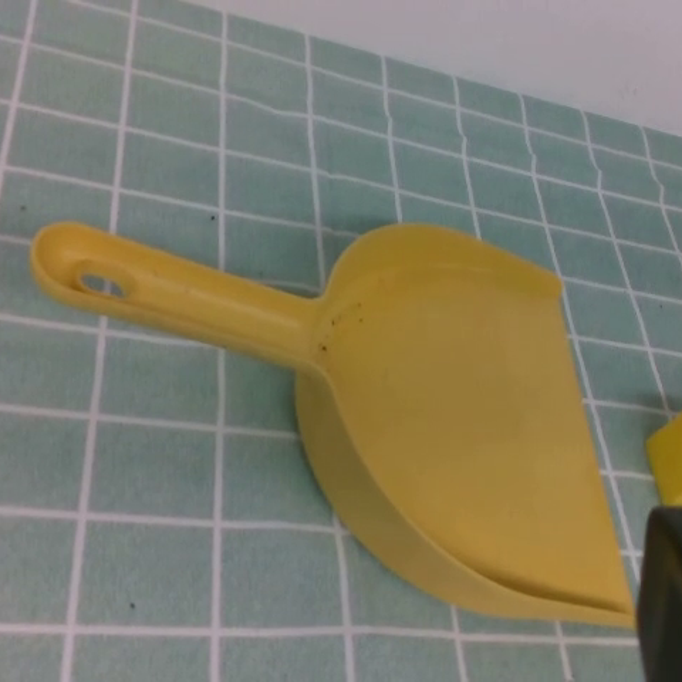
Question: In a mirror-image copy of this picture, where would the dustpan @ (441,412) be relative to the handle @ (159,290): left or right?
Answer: left

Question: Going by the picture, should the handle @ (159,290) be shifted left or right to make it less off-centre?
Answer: right

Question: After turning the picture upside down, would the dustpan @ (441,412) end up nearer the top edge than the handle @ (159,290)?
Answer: yes

